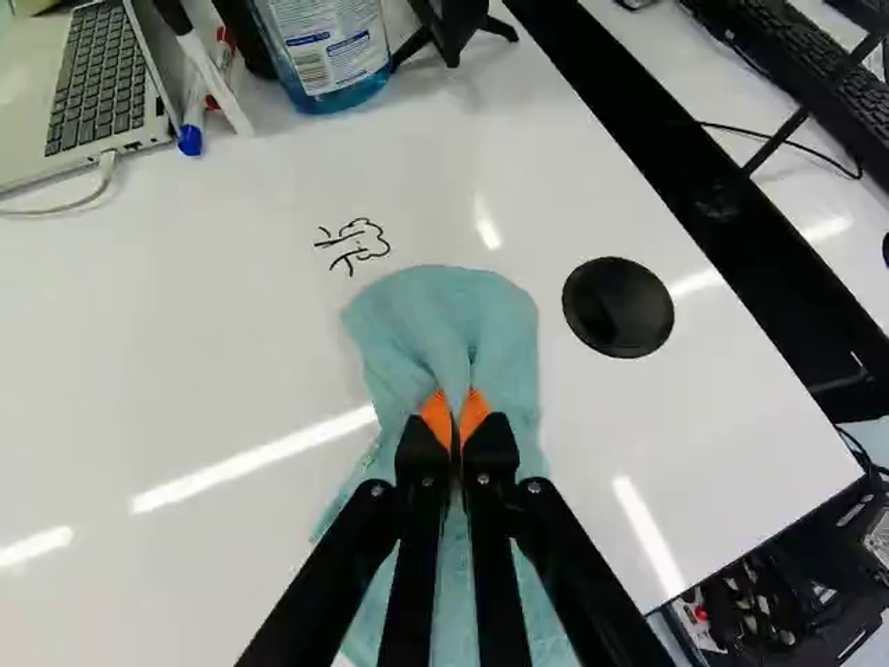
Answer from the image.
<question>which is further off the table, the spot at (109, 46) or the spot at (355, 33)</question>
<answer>It's the spot at (355, 33).</answer>
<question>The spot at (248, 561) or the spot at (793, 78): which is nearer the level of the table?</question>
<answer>The spot at (248, 561) is lower.</answer>
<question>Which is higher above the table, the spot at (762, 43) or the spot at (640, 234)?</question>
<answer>The spot at (762, 43) is higher.</answer>
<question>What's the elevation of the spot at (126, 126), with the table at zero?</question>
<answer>It's 1.6 cm up.</answer>
